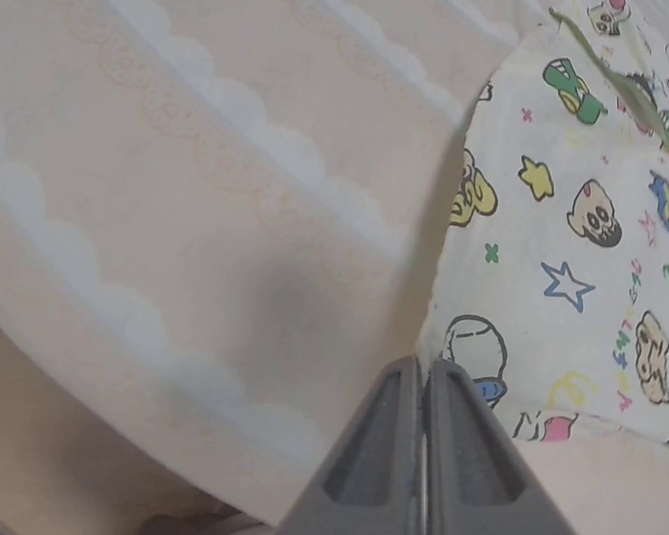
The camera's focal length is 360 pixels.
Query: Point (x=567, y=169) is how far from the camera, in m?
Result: 0.148 m
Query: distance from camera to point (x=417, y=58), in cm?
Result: 15.2 cm
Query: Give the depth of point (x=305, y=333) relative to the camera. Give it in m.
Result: 0.124 m
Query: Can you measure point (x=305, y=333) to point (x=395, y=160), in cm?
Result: 7.6 cm
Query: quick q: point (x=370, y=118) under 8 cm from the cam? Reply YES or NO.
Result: NO
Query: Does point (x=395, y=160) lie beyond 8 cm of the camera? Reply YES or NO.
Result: YES
